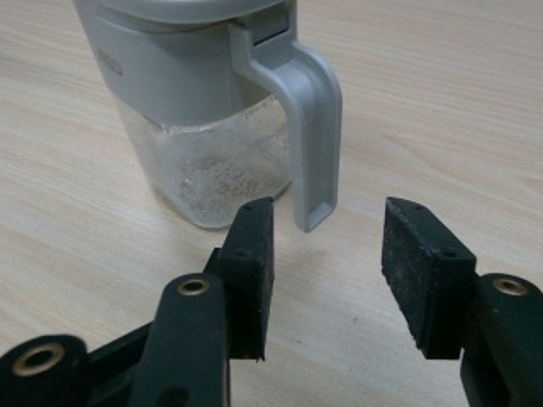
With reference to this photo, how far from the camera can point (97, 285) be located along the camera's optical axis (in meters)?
0.175

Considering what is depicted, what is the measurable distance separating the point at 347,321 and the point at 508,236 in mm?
100

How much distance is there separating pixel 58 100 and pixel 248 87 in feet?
0.638

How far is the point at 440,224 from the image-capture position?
8.3 centimetres

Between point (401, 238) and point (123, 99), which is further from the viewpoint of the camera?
point (123, 99)

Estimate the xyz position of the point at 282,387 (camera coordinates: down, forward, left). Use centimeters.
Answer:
(7.2, 14.4, -0.5)

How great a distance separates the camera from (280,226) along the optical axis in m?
0.193

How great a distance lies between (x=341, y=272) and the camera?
17.5 cm

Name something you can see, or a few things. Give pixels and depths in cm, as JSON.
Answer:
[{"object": "jug", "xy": [202, 109], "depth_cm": 13.9}]

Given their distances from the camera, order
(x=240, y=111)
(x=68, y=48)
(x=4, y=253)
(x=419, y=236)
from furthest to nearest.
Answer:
(x=68, y=48) > (x=4, y=253) > (x=240, y=111) > (x=419, y=236)

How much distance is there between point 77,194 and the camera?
212 mm

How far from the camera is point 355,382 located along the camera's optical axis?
14.3cm

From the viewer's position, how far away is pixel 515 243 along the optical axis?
7.13 inches

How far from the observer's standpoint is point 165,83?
0.427 feet

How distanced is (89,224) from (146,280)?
0.050 meters

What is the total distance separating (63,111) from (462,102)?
0.282m

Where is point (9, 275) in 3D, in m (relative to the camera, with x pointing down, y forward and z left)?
(0.034, 0.181, 0.122)

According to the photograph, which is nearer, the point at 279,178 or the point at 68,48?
the point at 279,178
